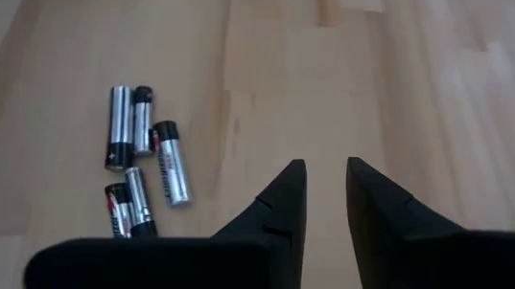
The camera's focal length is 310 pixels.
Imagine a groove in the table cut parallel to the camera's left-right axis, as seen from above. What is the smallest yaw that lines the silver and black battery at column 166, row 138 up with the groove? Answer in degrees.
about 72 degrees
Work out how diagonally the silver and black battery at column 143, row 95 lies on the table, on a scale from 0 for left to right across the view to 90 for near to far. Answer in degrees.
about 83 degrees
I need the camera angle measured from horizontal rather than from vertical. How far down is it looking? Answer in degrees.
about 69 degrees
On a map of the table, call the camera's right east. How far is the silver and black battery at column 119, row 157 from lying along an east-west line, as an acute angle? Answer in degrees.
about 84 degrees
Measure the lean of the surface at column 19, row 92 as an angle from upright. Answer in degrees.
about 90 degrees
